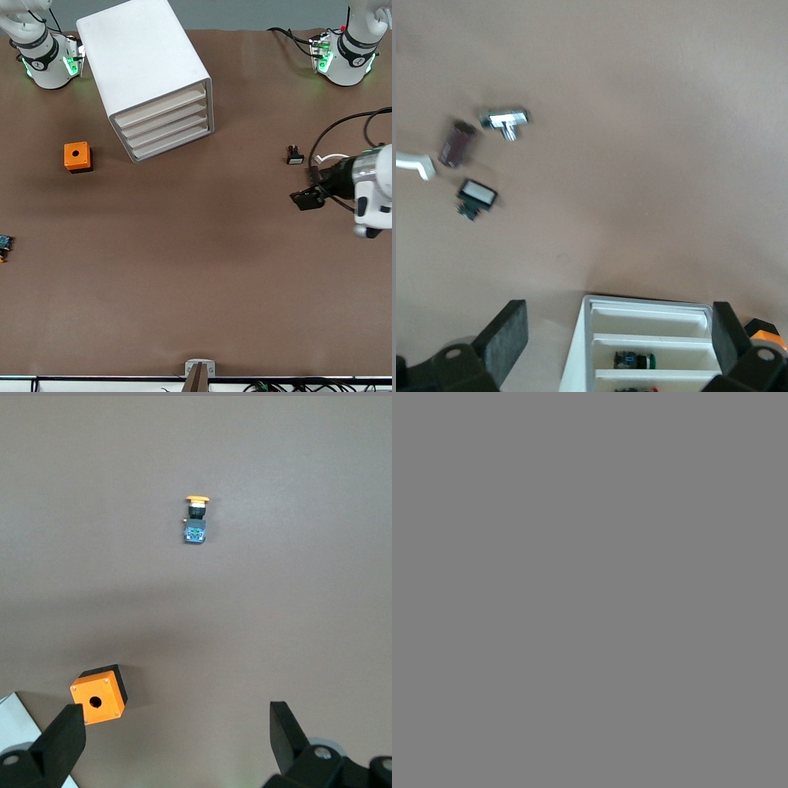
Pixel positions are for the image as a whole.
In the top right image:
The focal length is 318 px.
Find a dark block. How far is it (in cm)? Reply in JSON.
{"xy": [456, 143], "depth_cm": 41.7}
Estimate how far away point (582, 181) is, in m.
0.497
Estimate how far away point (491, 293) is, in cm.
60.7
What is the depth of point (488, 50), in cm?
38.3
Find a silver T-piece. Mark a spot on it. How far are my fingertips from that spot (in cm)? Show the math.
Where the fingertips would meet: pixel (619, 319), depth: about 16.4 cm
Silver T-piece: pixel (506, 122), depth: about 41.5 cm
Forward = object depth - fingertip depth = 41.5 - 16.4 = 25.1 cm
Right of the fingertips: about -16.5 cm
Down from the fingertips: about -16.3 cm
Distance = sqrt(forward^2 + right^2 + down^2) = sqrt(25.1^2 + (-16.5)^2 + (-16.3)^2) = 34.2 cm
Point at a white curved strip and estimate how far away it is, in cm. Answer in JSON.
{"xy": [404, 159], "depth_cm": 43.2}
